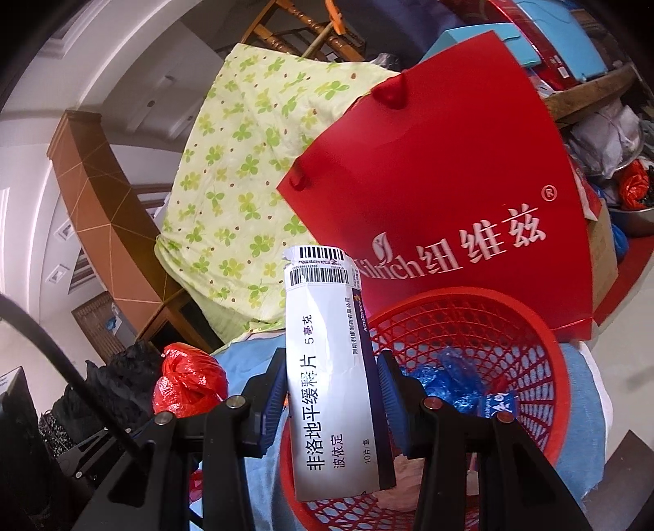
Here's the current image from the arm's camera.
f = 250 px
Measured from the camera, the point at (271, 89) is 75.5 cm away.
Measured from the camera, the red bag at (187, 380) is 13.7 cm away.
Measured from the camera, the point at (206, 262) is 118.5 cm away.
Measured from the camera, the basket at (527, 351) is 14.8 cm away.
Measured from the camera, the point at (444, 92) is 12.3 cm away.
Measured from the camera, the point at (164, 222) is 118.9 cm away.
